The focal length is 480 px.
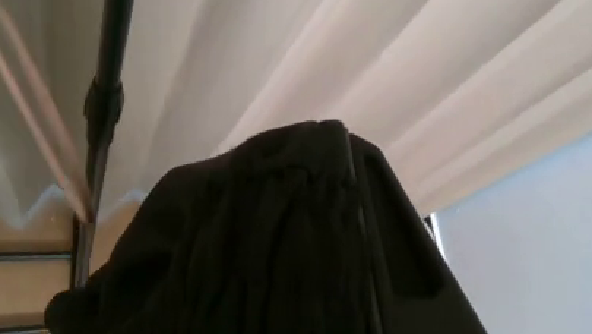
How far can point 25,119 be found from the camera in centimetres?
81.1

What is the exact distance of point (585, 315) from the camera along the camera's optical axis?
41.44 inches

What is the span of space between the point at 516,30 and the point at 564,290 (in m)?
0.702

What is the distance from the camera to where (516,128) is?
101.4cm

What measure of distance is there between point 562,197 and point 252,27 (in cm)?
88.4

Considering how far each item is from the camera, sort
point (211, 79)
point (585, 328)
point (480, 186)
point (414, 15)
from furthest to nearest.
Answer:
point (480, 186) > point (585, 328) > point (211, 79) > point (414, 15)

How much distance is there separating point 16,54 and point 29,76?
0.182 feet

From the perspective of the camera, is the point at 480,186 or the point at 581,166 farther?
the point at 480,186

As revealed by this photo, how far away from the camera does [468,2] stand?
64.9 cm

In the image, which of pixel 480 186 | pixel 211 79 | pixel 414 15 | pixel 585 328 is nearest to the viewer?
pixel 414 15

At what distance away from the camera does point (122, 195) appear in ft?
4.097

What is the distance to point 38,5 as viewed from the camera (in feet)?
1.937

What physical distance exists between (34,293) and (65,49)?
647mm

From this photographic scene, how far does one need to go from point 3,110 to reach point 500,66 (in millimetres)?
832

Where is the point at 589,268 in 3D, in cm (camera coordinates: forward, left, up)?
(105.7, -66.4, -23.0)

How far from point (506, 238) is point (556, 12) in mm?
740

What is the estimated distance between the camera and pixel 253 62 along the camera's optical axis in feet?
2.382

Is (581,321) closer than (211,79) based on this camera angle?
No

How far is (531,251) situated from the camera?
119.4 centimetres

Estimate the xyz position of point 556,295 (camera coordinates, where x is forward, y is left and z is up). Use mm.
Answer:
(1122, -624, -307)

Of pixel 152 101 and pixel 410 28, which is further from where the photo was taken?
pixel 152 101

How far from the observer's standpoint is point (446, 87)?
2.773 feet

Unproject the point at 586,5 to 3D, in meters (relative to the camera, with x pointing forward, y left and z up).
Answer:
(0.676, -0.420, 0.233)
